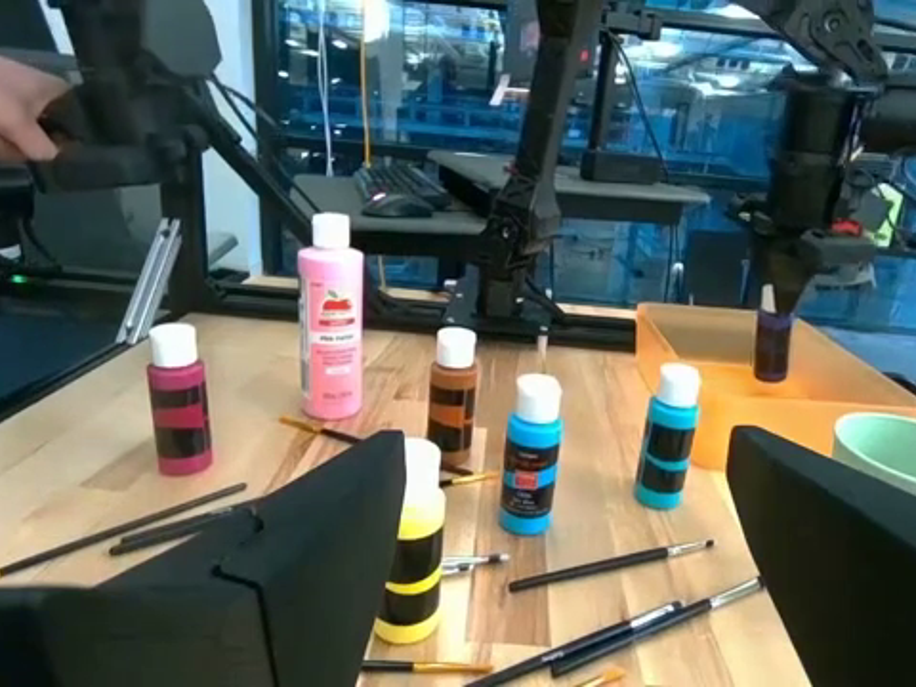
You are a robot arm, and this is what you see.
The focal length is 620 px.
Question: If sunlight bounced off a mirror at the tall pink bottle at pixel (331, 260) and landed on the small paint bottle at pixel (535, 426), which way in the frame would the reflected light travel, right or left?
Answer: right

Question: From the camera's view, is it false that the yellow bottle at pixel (407, 619) is to the left of the gripper?
Answer: no

Question: Would choosing the tall pink bottle at pixel (331, 260) be an error if the request was for whichever of the tall pink bottle at pixel (331, 260) and the small paint bottle at pixel (535, 426) is further right in the image?
Answer: yes

Question: Measuring in pixels up from the bottom edge of the photo, is the small paint bottle at pixel (535, 426) at a lesser height than the tall pink bottle at pixel (331, 260)?
Answer: yes

